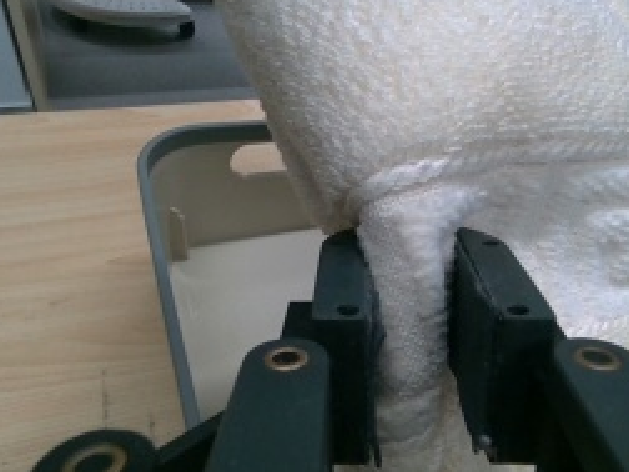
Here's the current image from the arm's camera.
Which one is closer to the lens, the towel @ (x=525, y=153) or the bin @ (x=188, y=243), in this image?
The towel
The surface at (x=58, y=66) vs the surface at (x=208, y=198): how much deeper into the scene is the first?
129.2 centimetres
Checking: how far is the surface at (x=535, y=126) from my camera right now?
10.6 centimetres
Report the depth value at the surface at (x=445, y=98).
9.7 centimetres
